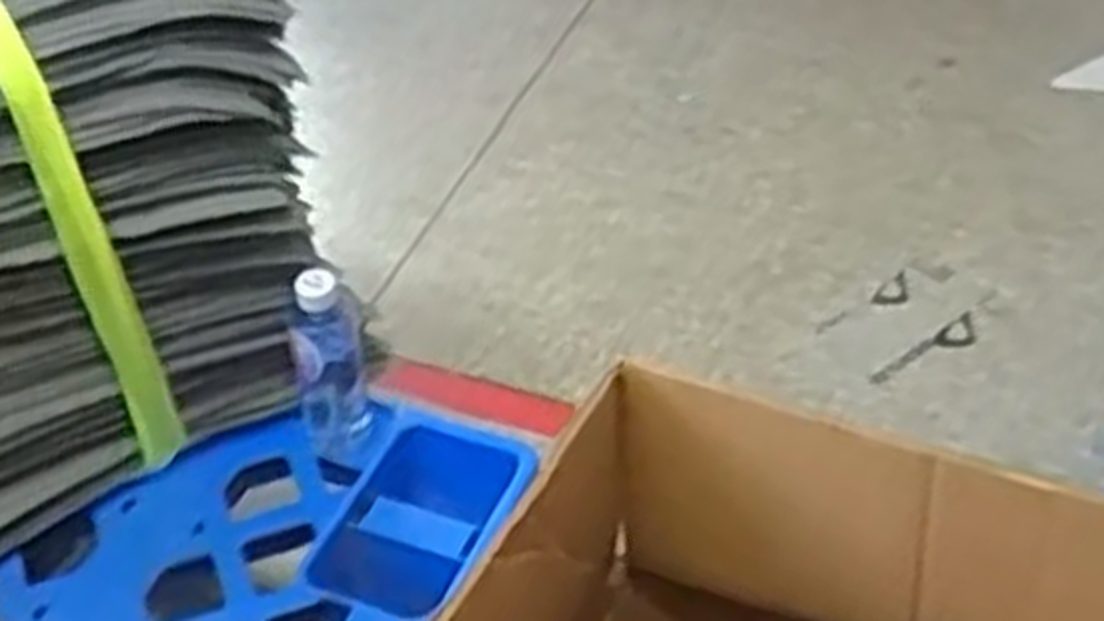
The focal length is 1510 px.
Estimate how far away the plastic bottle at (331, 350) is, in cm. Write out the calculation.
Endpoints: (315, 266), (342, 457)
Real size: about 16.0 cm
Size in pixels = sqrt((342 - 315)^2 + (457 - 266)^2) = 193 px
Depth = focal length * real size / size in pixels = 1510 * 16.0 / 193 = 125.2 cm
